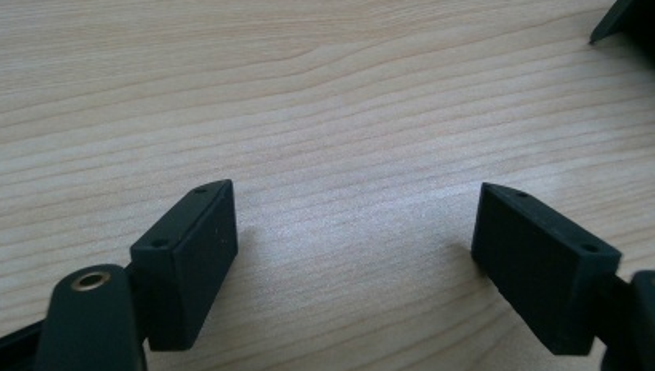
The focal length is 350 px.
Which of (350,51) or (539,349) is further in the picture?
(350,51)

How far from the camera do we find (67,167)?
11.7 centimetres

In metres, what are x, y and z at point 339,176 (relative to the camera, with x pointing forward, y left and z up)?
(0.118, -0.004, 0.003)

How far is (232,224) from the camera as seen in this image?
88 mm

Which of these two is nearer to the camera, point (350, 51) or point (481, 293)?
point (481, 293)

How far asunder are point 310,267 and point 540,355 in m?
0.067

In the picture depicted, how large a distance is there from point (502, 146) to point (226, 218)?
10.0 cm

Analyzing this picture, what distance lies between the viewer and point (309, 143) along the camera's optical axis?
4.89 inches

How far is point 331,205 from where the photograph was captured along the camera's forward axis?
11.3cm

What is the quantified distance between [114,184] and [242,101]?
0.175 ft

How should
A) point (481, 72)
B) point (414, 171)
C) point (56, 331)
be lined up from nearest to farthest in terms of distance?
point (56, 331), point (414, 171), point (481, 72)

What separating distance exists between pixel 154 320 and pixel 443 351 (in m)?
0.073

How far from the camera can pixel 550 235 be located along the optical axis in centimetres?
6.8

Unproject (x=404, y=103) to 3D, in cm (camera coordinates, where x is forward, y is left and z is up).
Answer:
(13.4, -3.0, 3.2)

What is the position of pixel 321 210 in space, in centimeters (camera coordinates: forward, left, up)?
(11.2, 0.2, -0.8)

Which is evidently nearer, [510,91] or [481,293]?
[481,293]

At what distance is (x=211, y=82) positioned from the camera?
137 millimetres

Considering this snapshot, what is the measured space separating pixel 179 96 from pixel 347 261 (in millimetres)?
90

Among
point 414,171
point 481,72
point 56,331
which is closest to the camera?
point 56,331

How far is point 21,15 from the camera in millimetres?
153

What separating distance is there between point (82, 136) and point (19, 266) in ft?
0.154

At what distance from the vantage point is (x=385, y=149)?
12.4 cm

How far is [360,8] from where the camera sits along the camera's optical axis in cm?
16.1
